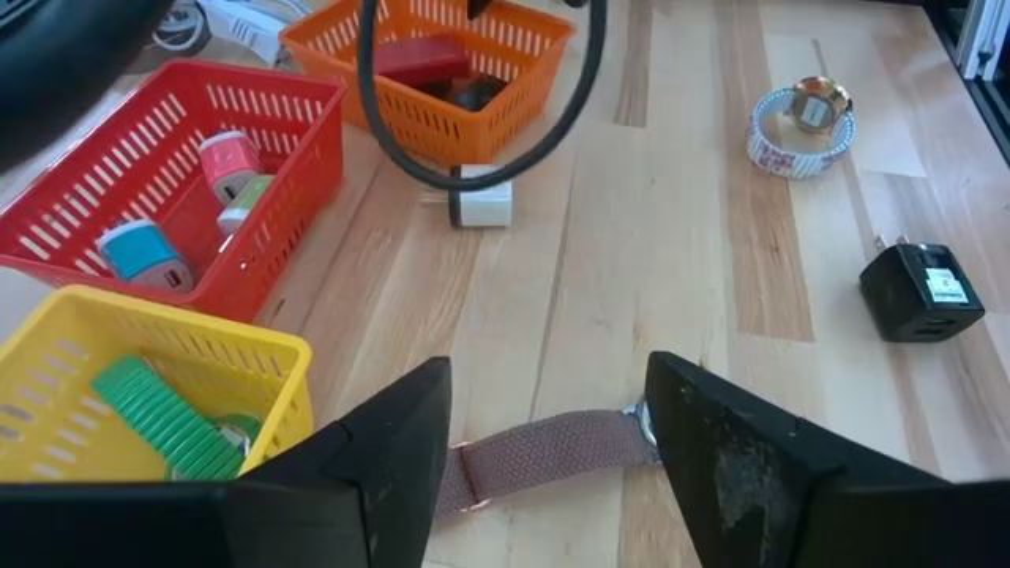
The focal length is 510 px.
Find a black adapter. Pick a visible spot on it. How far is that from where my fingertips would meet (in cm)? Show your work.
Where the fingertips would meet: at (555, 378), depth ≈ 11.0 cm
Black adapter: at (916, 292), depth ≈ 23.3 cm
Forward = object depth − fingertip depth = 23.3 − 11.0 = 12.3 cm
Right of the fingertips ≈ 17.8 cm
Down from the fingertips ≈ -1.8 cm
Total distance = √(forward² + right² + down²) = √(12.3² + 17.8² + (-1.8)²) = 21.7 cm
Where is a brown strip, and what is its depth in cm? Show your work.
Position in the image: (553, 450)
Edges: (530, 422), (546, 483)
Apparent size = √((546 − 530)² + (483 − 422)²) = 63 px
True size ≈ 2.4 cm
Depth = focal length × true size / apparent size = 510 × 2.4 / 63 = 19.4 cm
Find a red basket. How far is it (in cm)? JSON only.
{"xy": [144, 144], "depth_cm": 28.1}
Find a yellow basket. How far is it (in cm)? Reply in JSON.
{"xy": [95, 355], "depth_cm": 21.2}
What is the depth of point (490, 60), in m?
0.354
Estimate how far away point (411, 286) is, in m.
0.271
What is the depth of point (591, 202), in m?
0.307
